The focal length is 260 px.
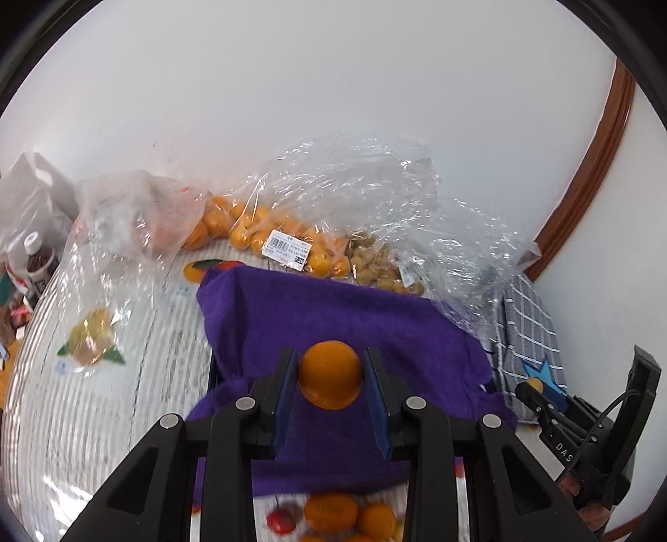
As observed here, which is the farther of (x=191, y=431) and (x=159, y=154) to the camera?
(x=159, y=154)

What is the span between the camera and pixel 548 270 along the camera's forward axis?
20.45 inches

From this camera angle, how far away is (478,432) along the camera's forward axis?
60 mm

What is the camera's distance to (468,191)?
426 mm

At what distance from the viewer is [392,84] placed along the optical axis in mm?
276

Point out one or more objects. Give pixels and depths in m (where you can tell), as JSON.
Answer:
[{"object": "tablecloth", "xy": [104, 395]}, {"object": "bottle", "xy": [38, 260]}, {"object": "purple cloth", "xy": [346, 321], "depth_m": 0.304}]

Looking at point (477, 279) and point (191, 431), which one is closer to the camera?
point (191, 431)

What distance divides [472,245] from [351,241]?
0.179m

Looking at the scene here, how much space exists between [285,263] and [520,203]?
1.793ft

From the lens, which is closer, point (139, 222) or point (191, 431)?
point (191, 431)

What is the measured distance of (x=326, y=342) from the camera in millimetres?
127

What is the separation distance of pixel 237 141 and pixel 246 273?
0.696 ft

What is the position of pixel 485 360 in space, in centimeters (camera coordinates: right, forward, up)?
(21.3, 29.7, -9.7)

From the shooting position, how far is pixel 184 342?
0.219 m

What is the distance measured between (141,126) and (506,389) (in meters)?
0.678

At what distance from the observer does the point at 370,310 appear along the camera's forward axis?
12.44 inches

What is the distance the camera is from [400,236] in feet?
1.168

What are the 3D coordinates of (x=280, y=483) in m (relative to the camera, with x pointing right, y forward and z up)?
(-0.034, 0.138, -0.133)
